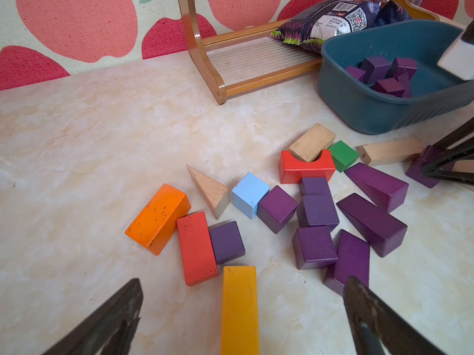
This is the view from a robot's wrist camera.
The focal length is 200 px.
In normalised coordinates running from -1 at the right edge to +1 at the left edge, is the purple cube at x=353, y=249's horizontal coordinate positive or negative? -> negative
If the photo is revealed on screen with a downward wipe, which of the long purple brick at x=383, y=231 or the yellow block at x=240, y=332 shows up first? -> the long purple brick
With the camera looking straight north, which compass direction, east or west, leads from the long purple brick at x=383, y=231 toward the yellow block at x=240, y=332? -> west
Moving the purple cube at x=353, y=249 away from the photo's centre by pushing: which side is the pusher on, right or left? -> left
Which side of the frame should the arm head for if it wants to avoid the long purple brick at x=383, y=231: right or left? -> left
